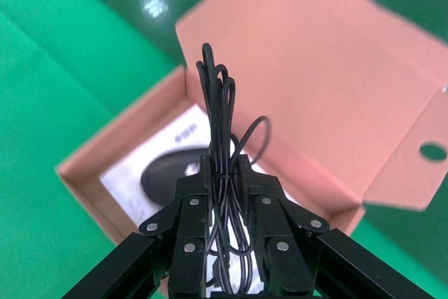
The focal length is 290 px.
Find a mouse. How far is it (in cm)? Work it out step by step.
Location: (166, 169)
Opposite edges: (148, 196), (190, 148)
Apparent span = √((190 − 148)² + (196 − 148)²) = 64 px
Physical span ≈ 7.2 cm
Distance from the camera = focal length × physical span / apparent span = 290 × 7.2 / 64 = 32.6 cm
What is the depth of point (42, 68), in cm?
39.2
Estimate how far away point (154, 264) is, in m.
0.09
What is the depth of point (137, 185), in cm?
32.8
